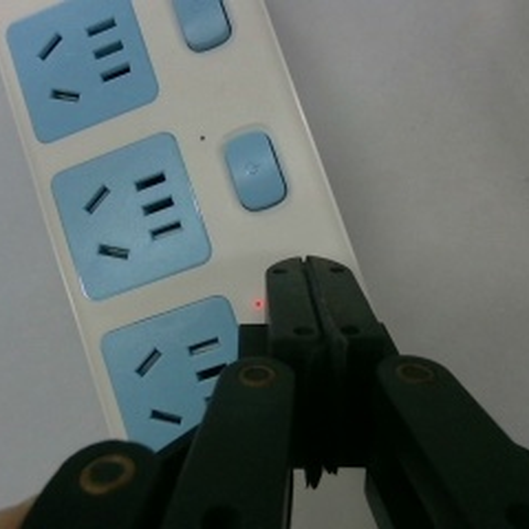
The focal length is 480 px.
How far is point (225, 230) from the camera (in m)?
0.12
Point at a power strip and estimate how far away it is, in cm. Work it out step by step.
Pixel: (184, 192)
Edges: (48, 232), (316, 150)
Size in pixels = √((316 - 48)² + (232 - 150)²) = 280 px
Physical size ≈ 7.0 cm
Depth = focal length · physical size / size in pixels = 480 · 7.0 / 280 = 12.0 cm
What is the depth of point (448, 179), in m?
0.14
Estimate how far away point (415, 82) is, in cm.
14.1
